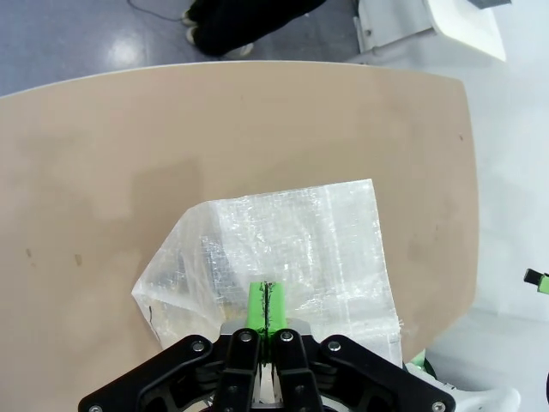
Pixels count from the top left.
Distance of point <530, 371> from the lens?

106.7 centimetres

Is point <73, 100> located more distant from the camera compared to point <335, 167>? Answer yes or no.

No

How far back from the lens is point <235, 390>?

7.8 centimetres

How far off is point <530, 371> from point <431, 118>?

144.4 centimetres

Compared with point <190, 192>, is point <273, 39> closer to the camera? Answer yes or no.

No

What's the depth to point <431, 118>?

55.8 centimetres

